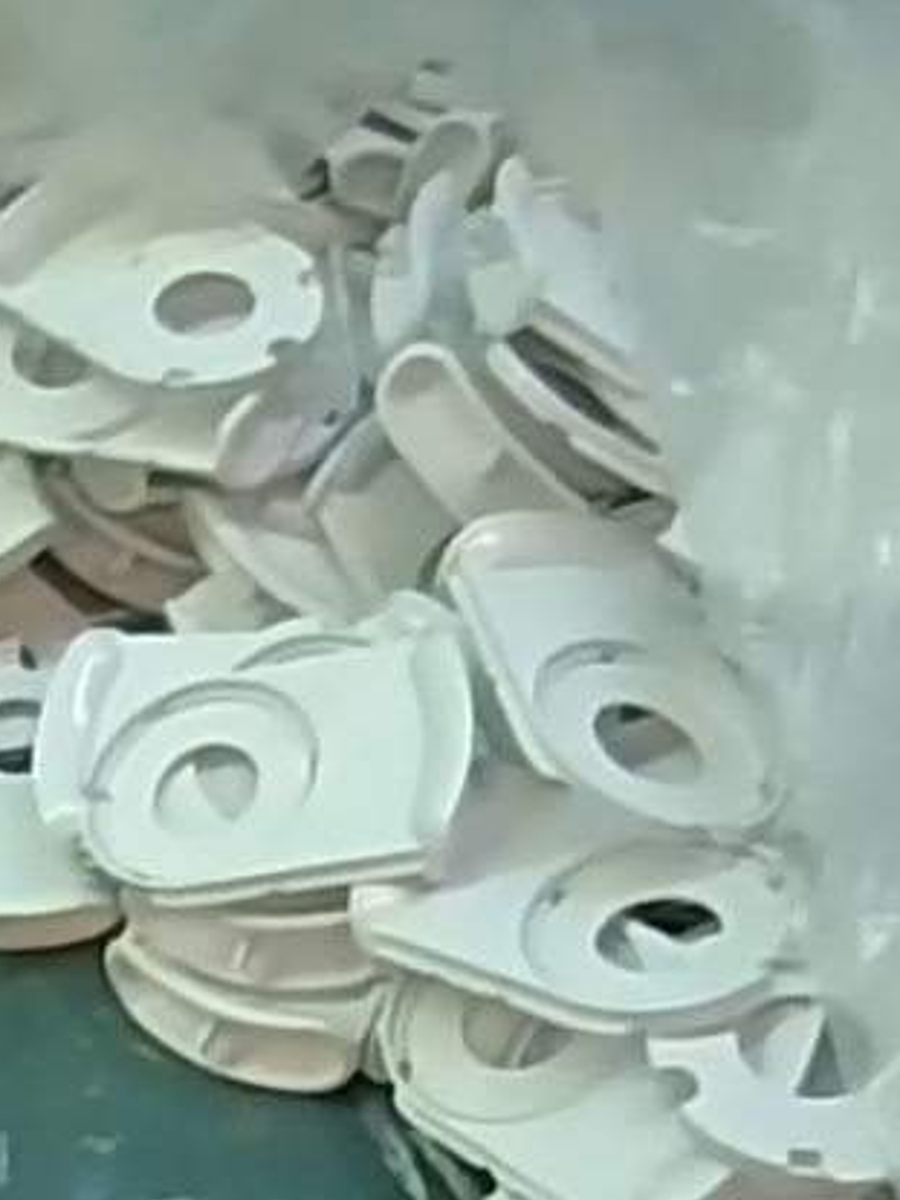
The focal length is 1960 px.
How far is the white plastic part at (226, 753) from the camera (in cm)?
41.1
